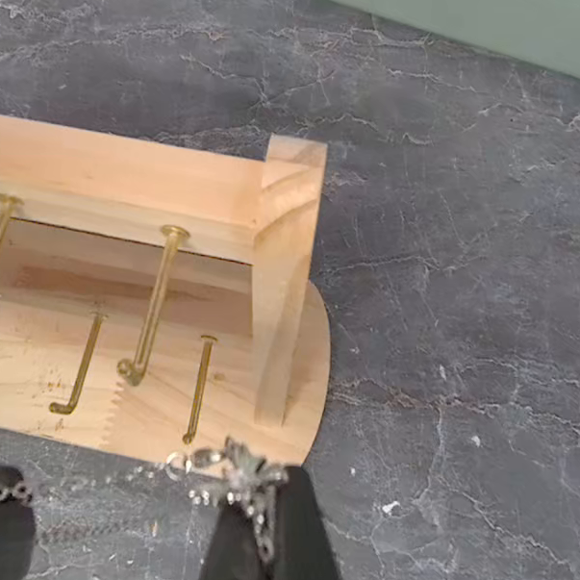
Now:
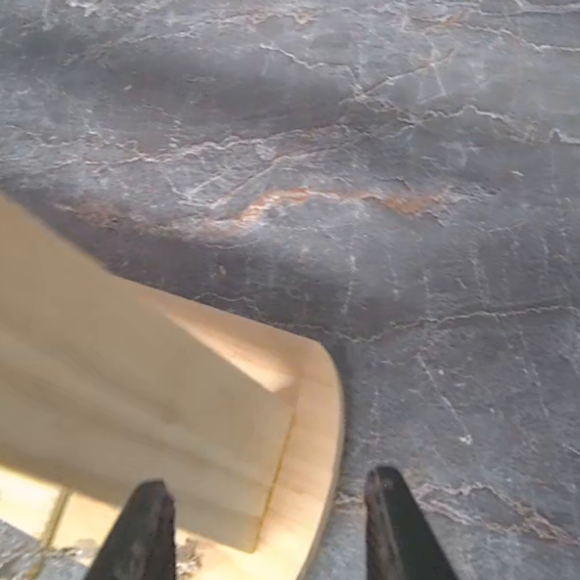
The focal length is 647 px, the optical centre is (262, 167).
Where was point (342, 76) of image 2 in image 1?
[251, 86]
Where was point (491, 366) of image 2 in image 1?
[369, 300]
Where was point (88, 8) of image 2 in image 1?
[13, 10]
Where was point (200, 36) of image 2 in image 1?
[125, 44]
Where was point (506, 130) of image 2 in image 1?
[373, 133]
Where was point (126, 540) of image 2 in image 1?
on the gripper
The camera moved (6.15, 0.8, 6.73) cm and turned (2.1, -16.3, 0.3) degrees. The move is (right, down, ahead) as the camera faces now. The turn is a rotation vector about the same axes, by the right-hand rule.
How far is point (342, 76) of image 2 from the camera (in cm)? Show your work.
In image 1: (251, 86)
Lens distortion: small
Corrected for the turn = (251, 86) rotated by (-2.1, 16.3, -0.3) degrees = (439, 107)
Disparity in x = 439 - 342 = 97 px
Pixels from centre = 439 - 262 = 177 px
Depth = (focal length * move right - pixels from centre * move ahead) / disparity = (647 * 6.15 - 177 * 6.73) / 97 = (3979.05 - 1191.21) / 97 = 2787.84 / 97 = 28.7 cm
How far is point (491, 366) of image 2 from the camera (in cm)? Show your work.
In image 1: (369, 300)
Lens distortion: small, but non-square pixels can throw off triangulation
Depth by eye: about 21.9 cm
